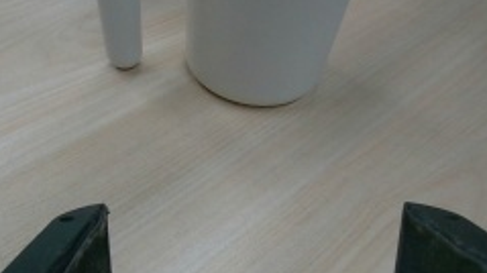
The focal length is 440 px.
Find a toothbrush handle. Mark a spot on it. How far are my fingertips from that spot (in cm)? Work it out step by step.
Where the fingertips would meet: pixel (257, 229), depth ~ 11.4 cm
Toothbrush handle: pixel (125, 29), depth ~ 20.0 cm
Forward = object depth - fingertip depth = 20.0 - 11.4 = 8.6 cm
Right of the fingertips ~ -5.3 cm
Down from the fingertips ~ -8.5 cm
Distance = sqrt(forward**2 + right**2 + down**2) = sqrt(8.6**2 + (-5.3)**2 + (-8.5)**2) = 13.2 cm
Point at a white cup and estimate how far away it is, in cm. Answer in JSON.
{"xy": [265, 1], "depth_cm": 17.1}
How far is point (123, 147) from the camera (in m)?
0.19
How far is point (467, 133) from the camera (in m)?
0.22
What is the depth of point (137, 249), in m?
0.16
